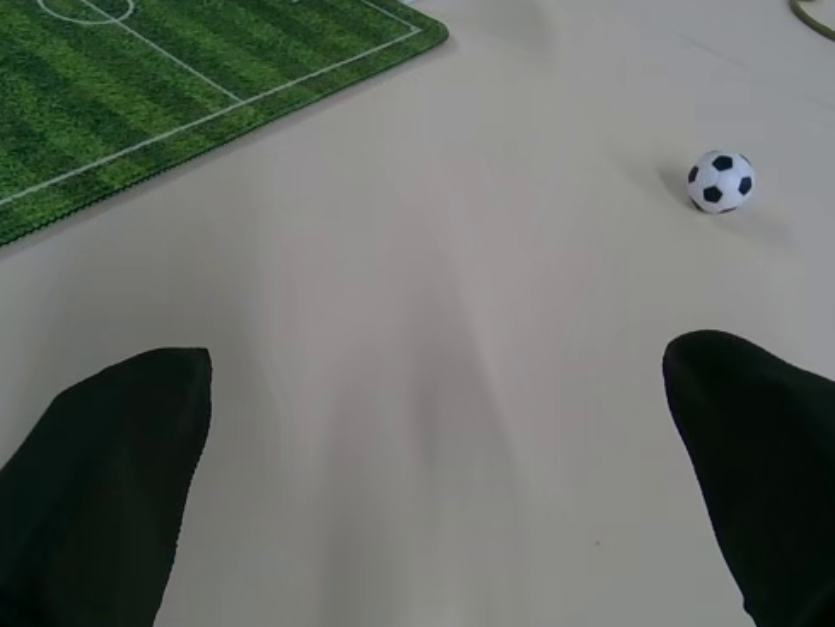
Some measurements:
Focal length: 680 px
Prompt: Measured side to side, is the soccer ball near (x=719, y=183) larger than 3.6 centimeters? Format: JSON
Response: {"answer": false}

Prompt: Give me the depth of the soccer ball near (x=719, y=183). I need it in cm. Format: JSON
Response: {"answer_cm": 25.0}

